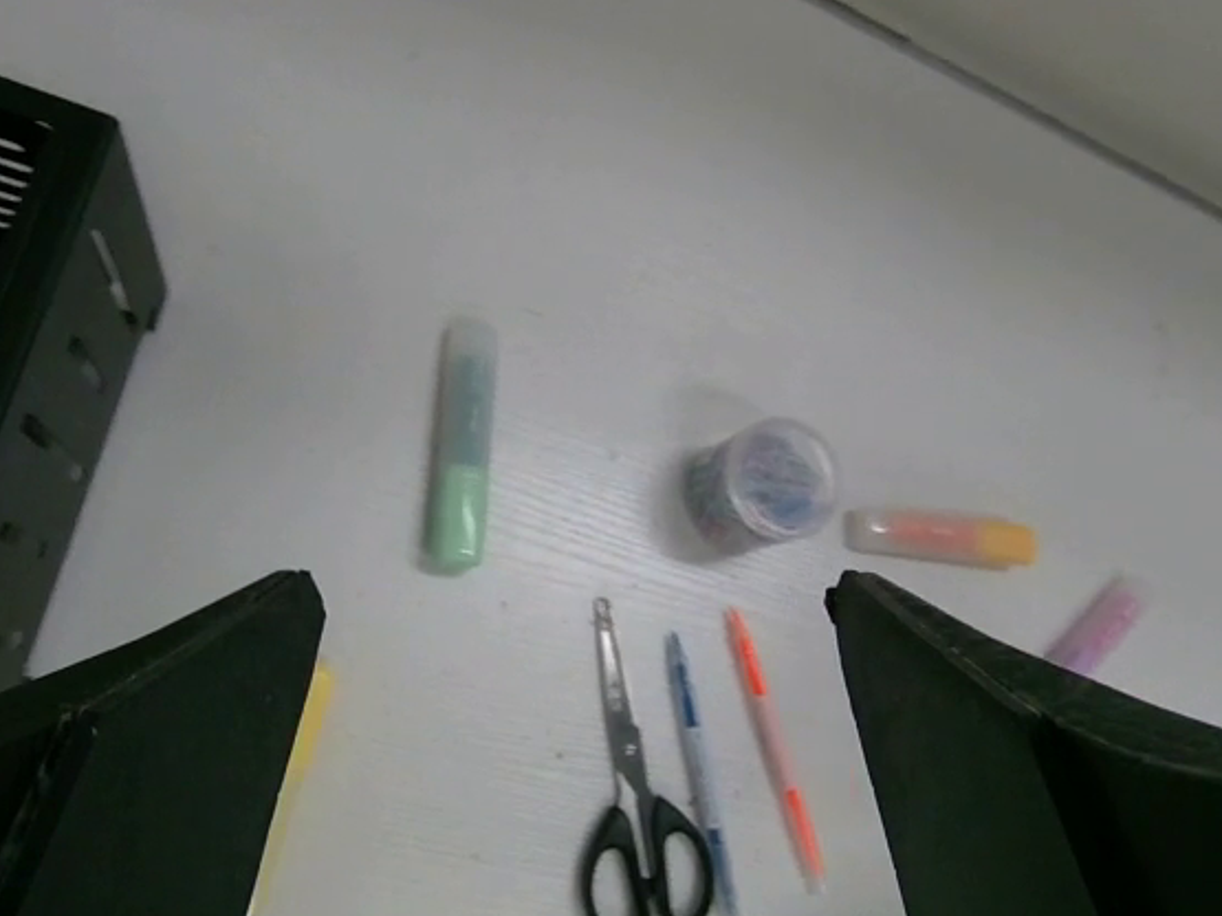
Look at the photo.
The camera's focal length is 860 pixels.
Prompt: Guess how far the thin orange pen at (x=767, y=725) is from the lens. I need it in centimetres.
Response: 43.1 cm

Prompt: Could you tell me whether the green highlighter would fit into a gap 5.5 cm wide? Return a boolean.
Response: true

Prompt: The green highlighter: how long (centimetres)?
Response: 12.3 cm

Prompt: I'd like to know the distance between the thin orange pen at (x=767, y=725) and the scissors at (x=655, y=822). I need it in centimetres.
Response: 7.5 cm

